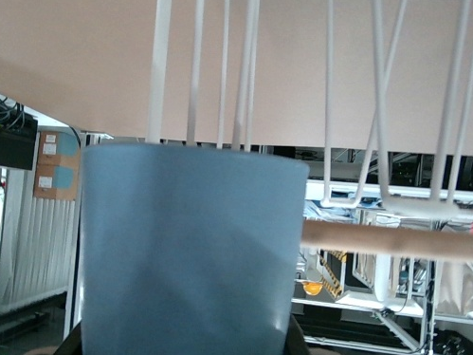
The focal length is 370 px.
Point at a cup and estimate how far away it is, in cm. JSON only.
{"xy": [185, 280], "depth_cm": 9.2}
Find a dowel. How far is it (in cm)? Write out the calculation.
Position in the image: (398, 241)
Opposite edges: (406, 256), (408, 229)
Span in the image = sqrt((408 - 406)**2 + (256 - 229)**2) = 27 px
Real span ~ 1.2 cm
Distance from the camera = focal length * real span / span in the image = 370 * 1.2 / 27 = 16.4 cm
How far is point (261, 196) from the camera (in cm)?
9.5
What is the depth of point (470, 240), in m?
0.162
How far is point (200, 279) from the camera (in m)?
0.093
